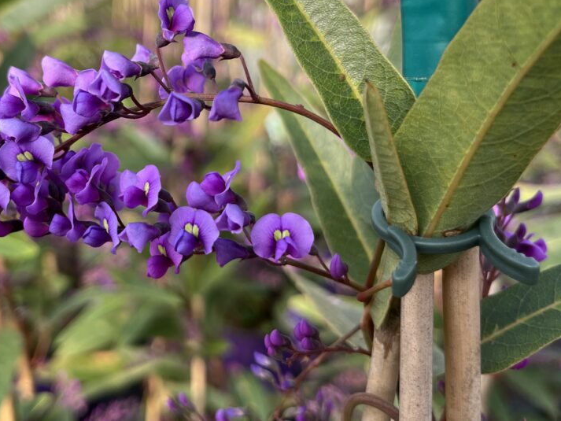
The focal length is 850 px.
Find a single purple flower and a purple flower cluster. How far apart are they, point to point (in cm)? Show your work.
Single purple flower: at (282, 237), depth ≈ 16.2 cm
Purple flower cluster: at (70, 186), depth ≈ 15.8 cm
Gap across the image ≈ 4.1 cm
Depth gap = 16.2 - 15.8 = 0.4 cm
Distance = √(gap across the image² + depth gap²) = √(4.1² + 0.4²) = 4.1 cm
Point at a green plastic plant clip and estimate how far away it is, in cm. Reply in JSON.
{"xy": [451, 246], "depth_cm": 14.4}
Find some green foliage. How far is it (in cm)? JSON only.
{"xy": [319, 30], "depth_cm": 15.4}
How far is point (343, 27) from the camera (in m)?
0.153
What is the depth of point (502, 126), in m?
0.134
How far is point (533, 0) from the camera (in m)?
0.122
